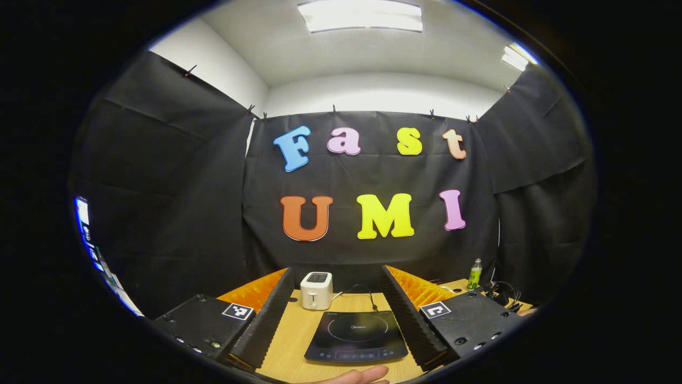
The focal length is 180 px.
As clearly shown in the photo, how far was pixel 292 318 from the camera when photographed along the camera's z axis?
47.6cm

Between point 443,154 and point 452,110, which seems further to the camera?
point 452,110

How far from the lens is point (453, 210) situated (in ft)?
2.977

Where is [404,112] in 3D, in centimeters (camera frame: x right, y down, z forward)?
(50.1, -71.2, 117.1)

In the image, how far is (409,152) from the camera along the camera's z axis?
106.9 centimetres

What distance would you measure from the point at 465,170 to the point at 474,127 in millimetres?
499

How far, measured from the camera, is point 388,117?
1.158 metres

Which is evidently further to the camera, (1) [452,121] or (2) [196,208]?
(1) [452,121]

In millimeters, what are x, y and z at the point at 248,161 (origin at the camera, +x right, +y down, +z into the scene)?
(-653, -248, 1083)

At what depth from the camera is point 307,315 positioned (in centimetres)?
51.1

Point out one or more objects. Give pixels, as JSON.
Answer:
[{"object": "induction cooktop", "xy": [356, 335]}]

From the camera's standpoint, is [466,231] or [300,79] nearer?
[466,231]

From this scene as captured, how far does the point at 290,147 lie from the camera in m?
1.122

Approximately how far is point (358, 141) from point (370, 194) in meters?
0.418

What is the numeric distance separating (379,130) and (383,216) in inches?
26.31

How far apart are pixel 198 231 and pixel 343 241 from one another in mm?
772

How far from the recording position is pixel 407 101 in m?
1.601

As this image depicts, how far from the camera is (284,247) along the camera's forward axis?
2.983 ft
